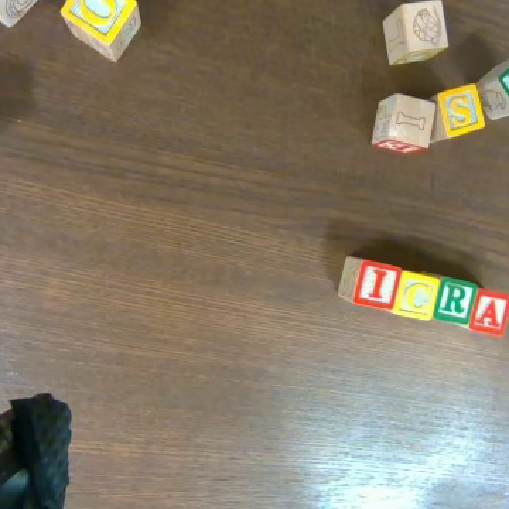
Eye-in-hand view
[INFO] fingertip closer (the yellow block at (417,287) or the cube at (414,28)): the yellow block
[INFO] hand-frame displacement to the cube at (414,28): right 0.078 m, up 0.074 m, forward 0.261 m
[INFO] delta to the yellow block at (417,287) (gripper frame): right 0.084 m, down 0.085 m, forward 0.201 m
